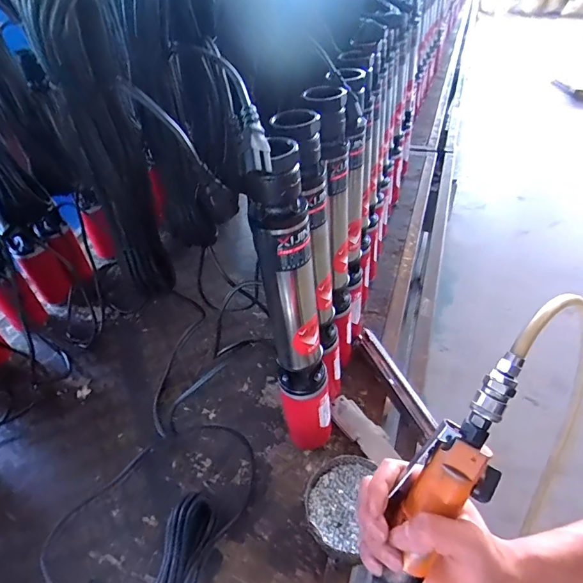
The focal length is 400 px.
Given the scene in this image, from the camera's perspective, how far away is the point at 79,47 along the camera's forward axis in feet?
1.07

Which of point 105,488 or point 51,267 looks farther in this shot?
point 51,267

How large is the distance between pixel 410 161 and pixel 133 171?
4.141ft

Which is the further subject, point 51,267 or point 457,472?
point 51,267

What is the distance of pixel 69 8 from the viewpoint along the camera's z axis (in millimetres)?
304

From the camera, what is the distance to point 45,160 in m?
0.72

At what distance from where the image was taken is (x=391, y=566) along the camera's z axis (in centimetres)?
29.9

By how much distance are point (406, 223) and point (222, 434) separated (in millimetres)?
847

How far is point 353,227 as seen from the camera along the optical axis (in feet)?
2.24

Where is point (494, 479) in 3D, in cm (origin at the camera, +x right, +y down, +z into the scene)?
(15.1, 14.0, 30.1)

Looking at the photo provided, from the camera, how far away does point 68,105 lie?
35.7 cm

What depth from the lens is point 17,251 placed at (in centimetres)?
94.9

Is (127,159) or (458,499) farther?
(127,159)

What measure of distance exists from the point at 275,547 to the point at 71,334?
663mm

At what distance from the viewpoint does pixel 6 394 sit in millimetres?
846

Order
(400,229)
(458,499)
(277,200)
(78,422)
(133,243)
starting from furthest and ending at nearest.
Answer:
(400,229)
(78,422)
(133,243)
(277,200)
(458,499)

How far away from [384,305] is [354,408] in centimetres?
31.7

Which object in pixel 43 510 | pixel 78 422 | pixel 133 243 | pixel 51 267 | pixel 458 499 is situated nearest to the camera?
pixel 458 499

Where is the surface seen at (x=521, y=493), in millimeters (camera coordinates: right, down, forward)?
(881, 775, 1546)

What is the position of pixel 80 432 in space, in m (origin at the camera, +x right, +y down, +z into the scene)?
(-0.410, 0.274, 0.783)

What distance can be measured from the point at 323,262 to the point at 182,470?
447 millimetres

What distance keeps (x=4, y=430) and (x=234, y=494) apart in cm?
48.9

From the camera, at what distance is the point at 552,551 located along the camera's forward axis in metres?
0.32
